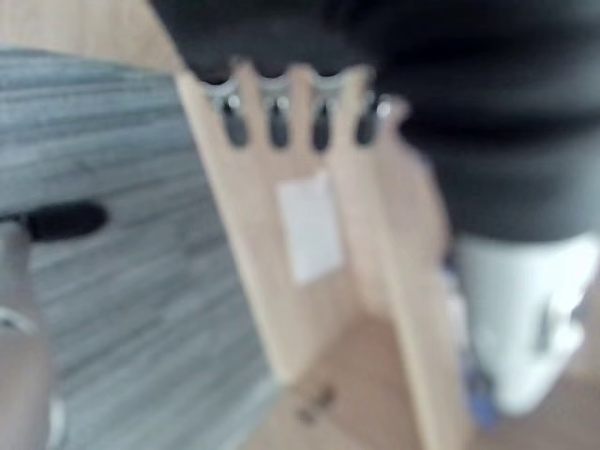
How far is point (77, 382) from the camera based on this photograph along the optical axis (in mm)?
511

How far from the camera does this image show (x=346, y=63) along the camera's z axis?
8.4 cm

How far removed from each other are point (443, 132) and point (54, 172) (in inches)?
22.51

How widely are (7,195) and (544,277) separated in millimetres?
614

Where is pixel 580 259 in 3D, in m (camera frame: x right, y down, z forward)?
(0.086, 0.005, 0.091)

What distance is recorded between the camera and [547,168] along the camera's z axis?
6.9 centimetres

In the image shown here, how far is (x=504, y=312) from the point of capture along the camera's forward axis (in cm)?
11.0

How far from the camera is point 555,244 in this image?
0.086m

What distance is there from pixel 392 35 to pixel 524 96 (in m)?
0.033

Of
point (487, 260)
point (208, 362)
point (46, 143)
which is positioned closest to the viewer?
point (487, 260)

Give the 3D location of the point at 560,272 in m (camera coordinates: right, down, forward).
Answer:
(0.081, 0.010, 0.094)

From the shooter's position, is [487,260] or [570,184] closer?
[570,184]

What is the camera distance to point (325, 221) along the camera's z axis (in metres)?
0.643

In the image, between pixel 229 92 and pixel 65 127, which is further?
pixel 65 127

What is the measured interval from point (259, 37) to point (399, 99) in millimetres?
41

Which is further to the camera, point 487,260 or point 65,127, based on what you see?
point 65,127

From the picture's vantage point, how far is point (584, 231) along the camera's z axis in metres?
0.082

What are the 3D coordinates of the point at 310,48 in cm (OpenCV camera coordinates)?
(0.1, -5.2, 7.9)

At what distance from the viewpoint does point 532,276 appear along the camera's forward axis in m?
0.095

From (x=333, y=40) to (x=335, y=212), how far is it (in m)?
0.581

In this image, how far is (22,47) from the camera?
388 millimetres

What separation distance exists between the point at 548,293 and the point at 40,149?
60.8 cm

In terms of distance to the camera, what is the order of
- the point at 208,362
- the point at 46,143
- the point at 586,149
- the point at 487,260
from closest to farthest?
1. the point at 586,149
2. the point at 487,260
3. the point at 46,143
4. the point at 208,362
